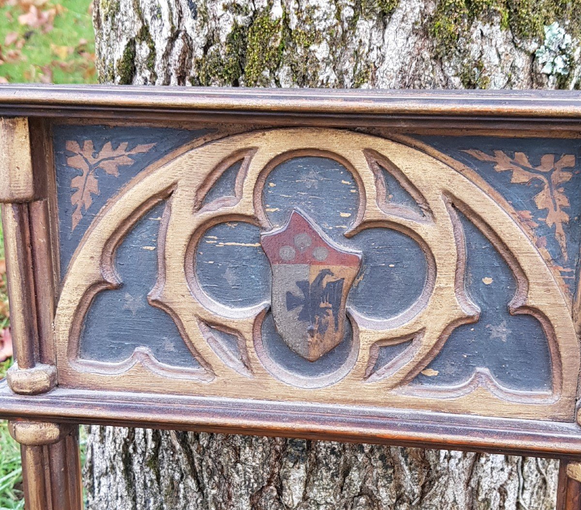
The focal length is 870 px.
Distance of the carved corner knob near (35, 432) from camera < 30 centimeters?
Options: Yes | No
No
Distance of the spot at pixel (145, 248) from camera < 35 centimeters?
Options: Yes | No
No
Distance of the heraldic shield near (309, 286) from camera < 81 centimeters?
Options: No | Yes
Yes
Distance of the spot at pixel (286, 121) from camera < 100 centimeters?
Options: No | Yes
Yes
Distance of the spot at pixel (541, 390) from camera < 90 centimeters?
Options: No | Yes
Yes
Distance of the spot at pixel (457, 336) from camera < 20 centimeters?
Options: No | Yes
No
